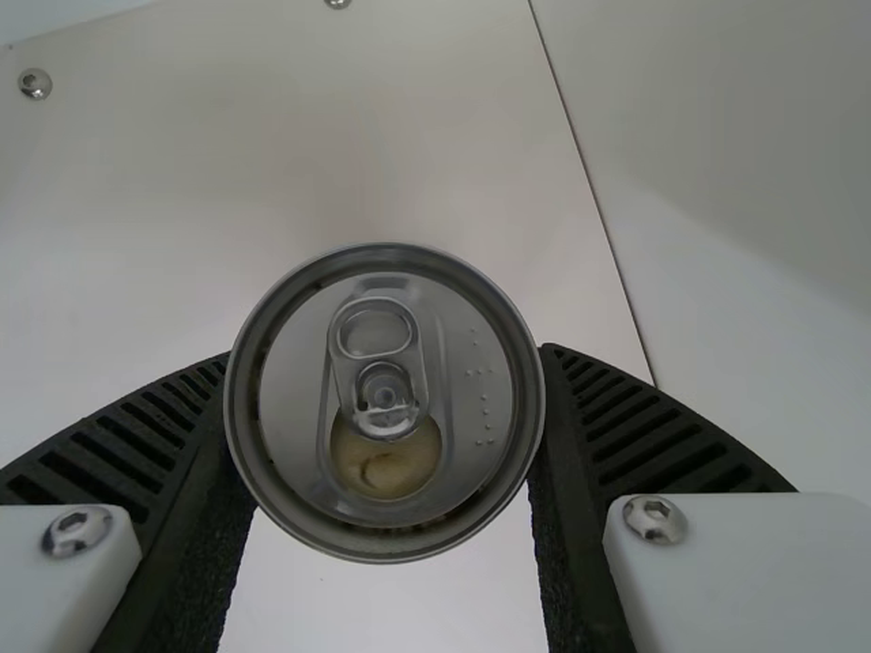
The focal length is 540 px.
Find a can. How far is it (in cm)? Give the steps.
Pixel: (385, 391)
Endpoints: (225, 403), (543, 403)
Size in the image = 543 - 225 = 318 px
Actual size ~ 5.4 cm
Distance = focal length * actual size / size in the image = 540 * 5.4 / 318 = 9.2 cm
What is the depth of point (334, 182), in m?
0.226
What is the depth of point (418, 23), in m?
0.228
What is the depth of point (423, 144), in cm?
22.9
